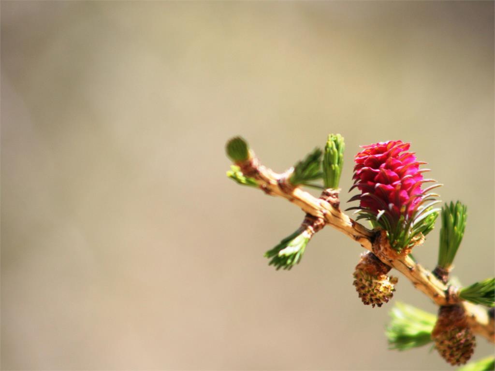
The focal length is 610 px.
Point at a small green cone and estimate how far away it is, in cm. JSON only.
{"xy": [453, 335], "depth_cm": 10.0}
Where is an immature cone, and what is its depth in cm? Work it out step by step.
Position in the image: (393, 192)
Opposite edges: (372, 144), (414, 243)
Apparent size = √((414 - 372)² + (243 - 144)²) = 108 px
Physical size ≈ 1.5 cm
Distance from the camera = focal length × physical size / apparent size = 610 × 1.5 / 108 = 8.5 cm
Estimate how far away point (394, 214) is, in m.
0.09
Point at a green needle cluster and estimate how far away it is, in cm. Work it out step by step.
Position in the image: (451, 232)
Opposite edges: (444, 268), (458, 201)
Apparent size = √((458 - 444)² + (268 - 201)²) = 68 px
Physical size ≈ 1.1 cm
Distance from the camera = focal length × physical size / apparent size = 610 × 1.1 / 68 = 9.9 cm
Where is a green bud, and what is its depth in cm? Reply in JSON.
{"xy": [333, 161], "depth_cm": 8.7}
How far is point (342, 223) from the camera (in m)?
0.09
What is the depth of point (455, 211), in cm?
9.7
